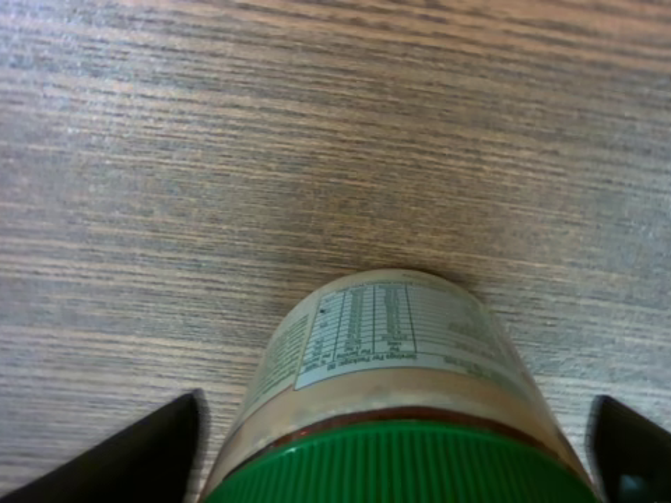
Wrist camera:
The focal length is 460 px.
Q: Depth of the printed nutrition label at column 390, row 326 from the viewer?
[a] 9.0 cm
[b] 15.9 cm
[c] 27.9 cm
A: a
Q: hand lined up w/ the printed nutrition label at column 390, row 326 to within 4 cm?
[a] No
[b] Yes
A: b
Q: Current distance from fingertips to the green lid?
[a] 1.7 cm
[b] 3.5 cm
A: b
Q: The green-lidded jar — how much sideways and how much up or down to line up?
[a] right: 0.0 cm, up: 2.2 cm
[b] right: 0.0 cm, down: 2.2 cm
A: a
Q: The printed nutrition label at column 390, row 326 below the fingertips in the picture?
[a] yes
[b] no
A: b
